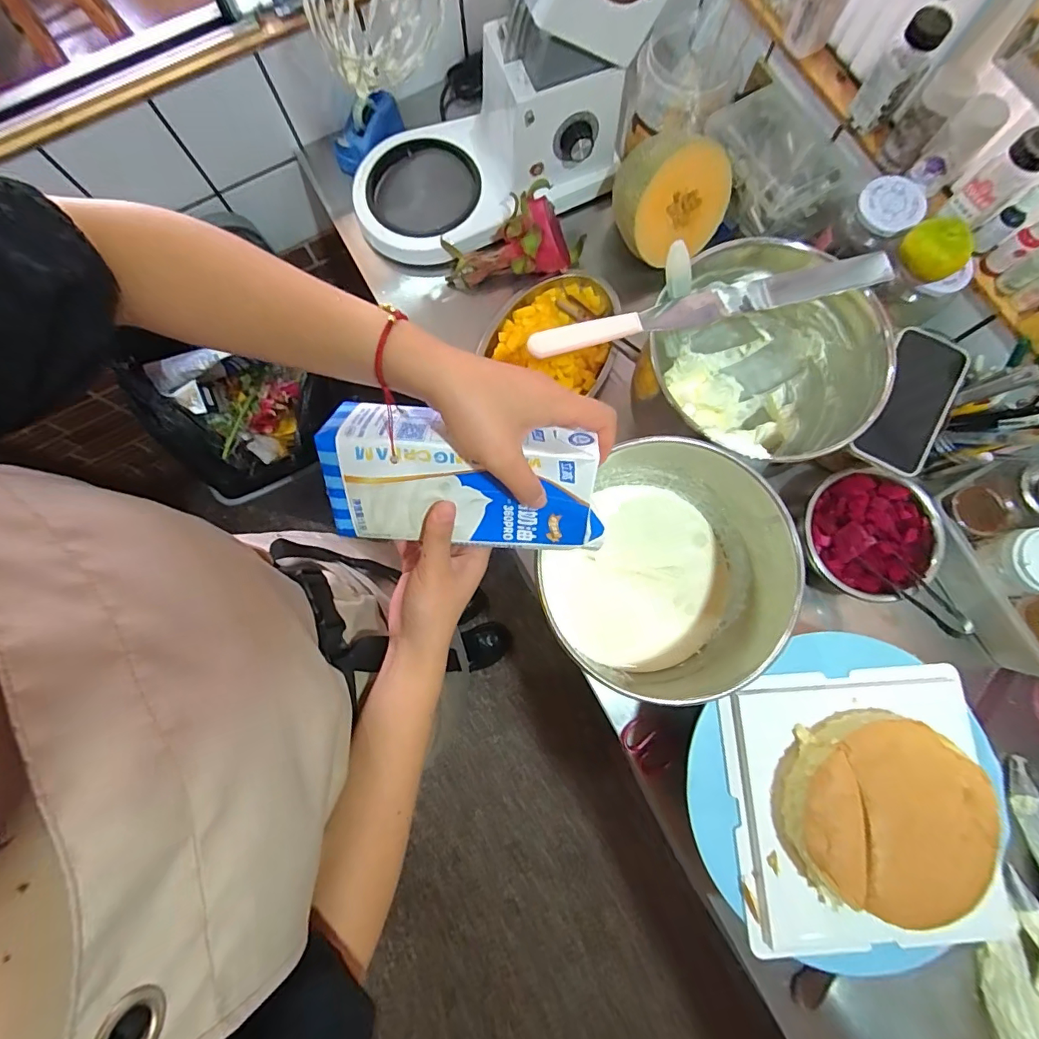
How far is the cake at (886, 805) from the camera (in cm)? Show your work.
Opposite edges: (771, 819), (1000, 819)
True size: about 19.7 cm
Size in the image = 1000 - 771 = 229 px
Focal length: about 500 px
Depth = focal length * true size / size in the image = 500 * 19.7 / 229 = 43.0 cm
